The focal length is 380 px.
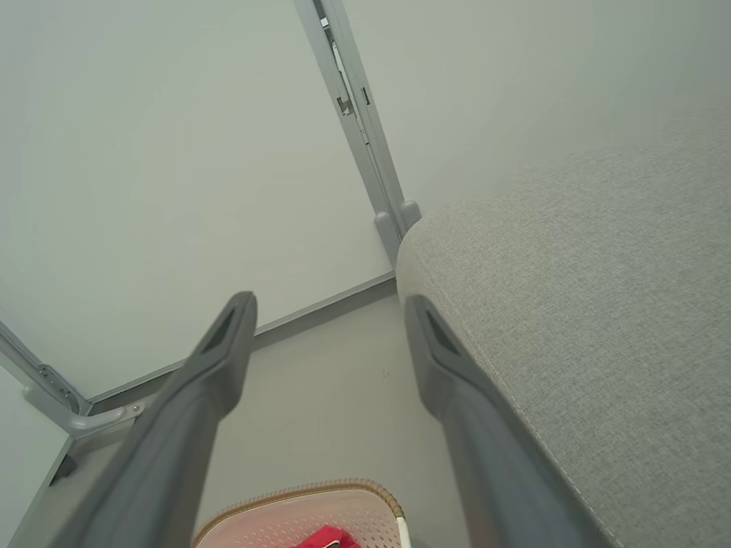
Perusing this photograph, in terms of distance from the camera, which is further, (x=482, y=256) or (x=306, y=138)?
(x=306, y=138)

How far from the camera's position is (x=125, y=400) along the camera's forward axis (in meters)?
0.979

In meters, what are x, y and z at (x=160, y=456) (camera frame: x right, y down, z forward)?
(-0.035, 0.031, 0.059)

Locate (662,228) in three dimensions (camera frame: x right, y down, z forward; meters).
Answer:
(0.235, -0.036, 0.322)

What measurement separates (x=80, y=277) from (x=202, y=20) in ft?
2.047

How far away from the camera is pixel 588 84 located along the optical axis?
829mm

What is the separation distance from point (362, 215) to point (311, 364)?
374 mm

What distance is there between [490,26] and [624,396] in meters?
0.753

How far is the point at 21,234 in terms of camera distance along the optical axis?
0.717 metres

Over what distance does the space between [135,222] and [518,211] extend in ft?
2.484

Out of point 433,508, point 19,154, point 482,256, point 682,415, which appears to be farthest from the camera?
point 19,154

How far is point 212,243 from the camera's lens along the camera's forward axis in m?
0.826

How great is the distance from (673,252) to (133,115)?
2.745 ft

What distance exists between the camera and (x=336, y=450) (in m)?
0.672

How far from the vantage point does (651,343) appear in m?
0.252

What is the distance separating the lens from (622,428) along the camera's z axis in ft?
0.744

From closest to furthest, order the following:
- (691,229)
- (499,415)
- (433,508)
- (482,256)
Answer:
(499,415) < (691,229) < (482,256) < (433,508)

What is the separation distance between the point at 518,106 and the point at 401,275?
532 mm

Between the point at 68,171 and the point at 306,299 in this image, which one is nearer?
the point at 68,171

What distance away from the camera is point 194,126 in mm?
712

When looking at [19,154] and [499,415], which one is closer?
[499,415]

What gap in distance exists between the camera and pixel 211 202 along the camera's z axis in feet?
2.577

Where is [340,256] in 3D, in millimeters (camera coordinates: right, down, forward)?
(-62, -41, 909)
